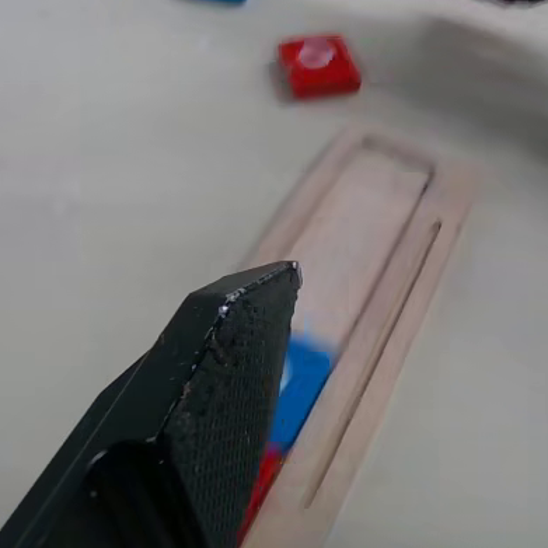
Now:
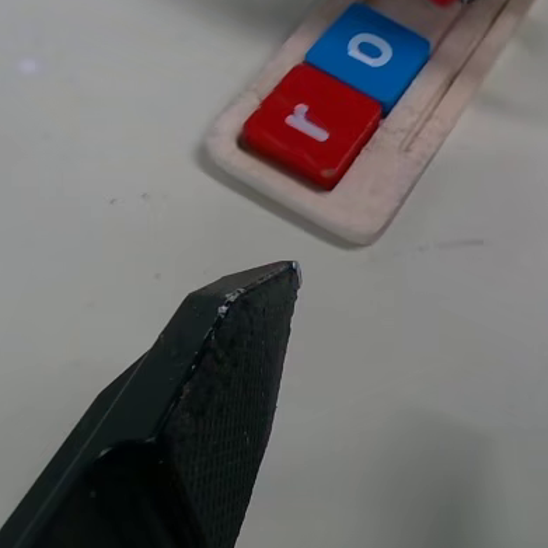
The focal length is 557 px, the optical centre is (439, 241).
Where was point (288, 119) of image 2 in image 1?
hidden
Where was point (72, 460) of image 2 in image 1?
on the gripper
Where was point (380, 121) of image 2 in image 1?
[283, 458]
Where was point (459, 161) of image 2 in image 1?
[379, 494]
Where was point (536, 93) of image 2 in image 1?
[459, 383]
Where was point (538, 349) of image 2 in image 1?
out of view
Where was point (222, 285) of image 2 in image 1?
on the gripper
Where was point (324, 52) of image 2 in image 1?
hidden
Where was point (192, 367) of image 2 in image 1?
on the gripper
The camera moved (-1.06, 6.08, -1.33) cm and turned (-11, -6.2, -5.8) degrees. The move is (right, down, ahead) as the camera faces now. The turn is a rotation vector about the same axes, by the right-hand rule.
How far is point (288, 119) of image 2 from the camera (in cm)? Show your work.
In image 1: hidden, so can't triangulate
Depth by eye ~ 15.7 cm
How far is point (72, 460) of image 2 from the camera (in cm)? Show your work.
In image 1: it moves with the camera, so can't triangulate
Depth by eye ~ 5.5 cm
